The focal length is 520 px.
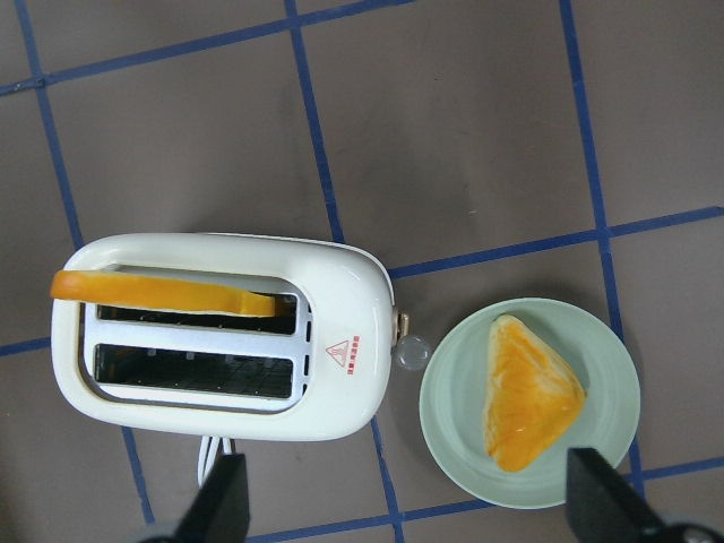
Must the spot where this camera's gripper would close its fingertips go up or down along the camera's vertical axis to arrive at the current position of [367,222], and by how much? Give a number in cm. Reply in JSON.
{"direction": "up", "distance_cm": 10.3}

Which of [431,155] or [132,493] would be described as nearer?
[431,155]

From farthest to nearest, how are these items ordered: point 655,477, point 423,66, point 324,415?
point 655,477 → point 423,66 → point 324,415

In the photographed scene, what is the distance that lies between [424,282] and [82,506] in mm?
420

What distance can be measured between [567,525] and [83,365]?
1.518 feet

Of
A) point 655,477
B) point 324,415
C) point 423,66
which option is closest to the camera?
point 324,415

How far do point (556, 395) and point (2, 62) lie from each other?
1.929 feet

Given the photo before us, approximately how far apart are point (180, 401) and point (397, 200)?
0.256m

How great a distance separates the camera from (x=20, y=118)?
49.0cm

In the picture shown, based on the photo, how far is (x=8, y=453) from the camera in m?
0.532

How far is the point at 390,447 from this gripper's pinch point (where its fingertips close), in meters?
0.373

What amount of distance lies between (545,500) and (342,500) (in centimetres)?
19.7

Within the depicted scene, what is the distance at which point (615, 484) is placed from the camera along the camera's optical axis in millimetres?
122

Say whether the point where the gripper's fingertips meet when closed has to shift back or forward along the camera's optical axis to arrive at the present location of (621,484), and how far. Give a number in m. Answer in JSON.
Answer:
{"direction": "back", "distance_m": 0.037}

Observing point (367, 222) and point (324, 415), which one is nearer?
point (324, 415)

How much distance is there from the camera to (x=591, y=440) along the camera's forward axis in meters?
0.497

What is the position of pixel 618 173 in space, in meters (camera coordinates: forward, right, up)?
(0.477, 0.228, 0.086)

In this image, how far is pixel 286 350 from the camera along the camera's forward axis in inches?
13.41

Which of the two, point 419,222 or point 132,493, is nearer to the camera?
point 419,222

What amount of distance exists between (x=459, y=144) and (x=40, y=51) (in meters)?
0.398

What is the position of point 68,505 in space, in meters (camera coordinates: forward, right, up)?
(0.536, -0.310, -0.245)

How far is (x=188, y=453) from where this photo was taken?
52.4cm

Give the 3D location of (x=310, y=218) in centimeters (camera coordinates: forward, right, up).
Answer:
(49.2, -5.5, 4.6)

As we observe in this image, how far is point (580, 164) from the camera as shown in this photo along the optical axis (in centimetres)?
47.7

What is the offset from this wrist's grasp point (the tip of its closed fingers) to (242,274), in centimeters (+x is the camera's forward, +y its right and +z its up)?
(17.6, -9.2, 5.6)

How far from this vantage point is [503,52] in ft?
1.536

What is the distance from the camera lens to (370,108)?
47.8cm
